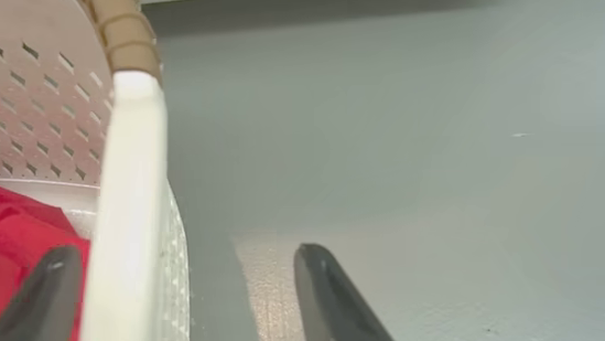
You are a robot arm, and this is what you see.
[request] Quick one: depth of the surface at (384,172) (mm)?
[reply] Approximately 261 millimetres
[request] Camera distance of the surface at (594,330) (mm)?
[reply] Approximately 230 millimetres
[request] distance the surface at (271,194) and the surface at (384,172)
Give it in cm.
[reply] Approximately 5.2 centimetres
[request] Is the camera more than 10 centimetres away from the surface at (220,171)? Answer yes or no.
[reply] Yes
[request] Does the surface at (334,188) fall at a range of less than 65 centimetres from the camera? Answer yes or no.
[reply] Yes
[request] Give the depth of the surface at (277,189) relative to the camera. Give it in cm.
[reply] Approximately 25.9 centimetres
